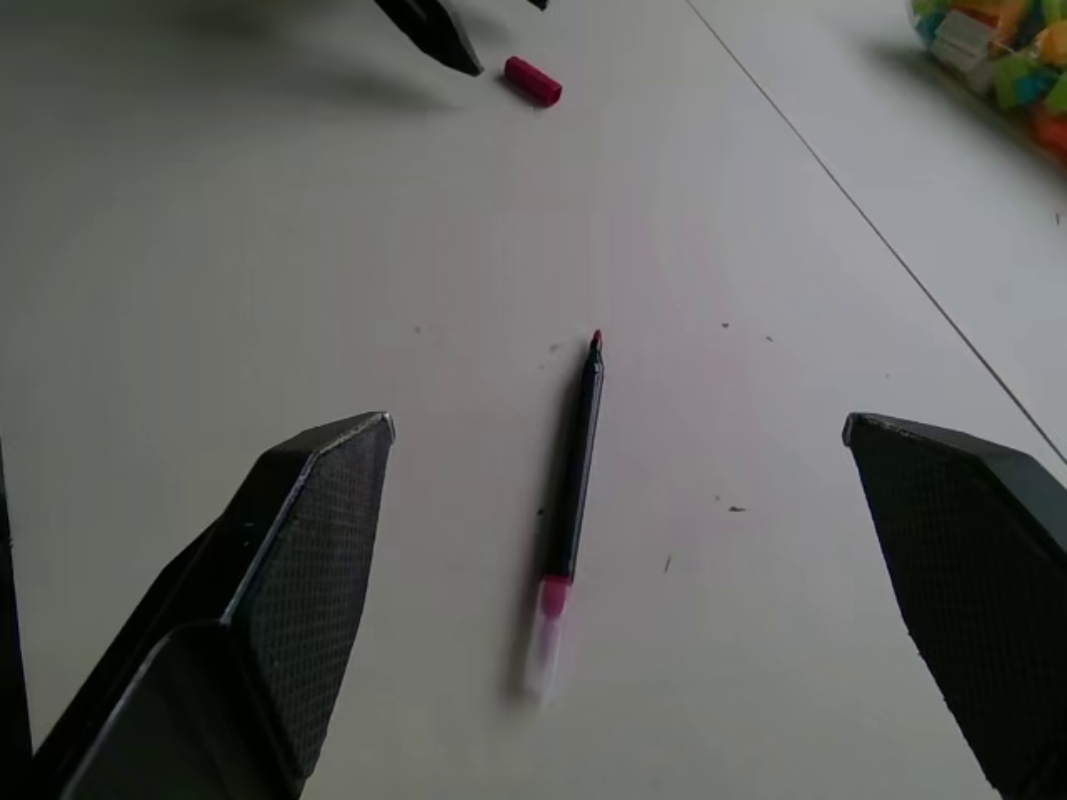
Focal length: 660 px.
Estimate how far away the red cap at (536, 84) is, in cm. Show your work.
Actual size: about 3.6 cm
Edge pixels: (506, 62), (557, 99)
Apparent size = sqrt((557 - 506)^2 + (99 - 62)^2) = 63 px
Depth = focal length * actual size / apparent size = 660 * 3.6 / 63 = 37.7 cm
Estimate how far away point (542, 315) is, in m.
0.278
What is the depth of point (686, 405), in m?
0.266
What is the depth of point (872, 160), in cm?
40.5
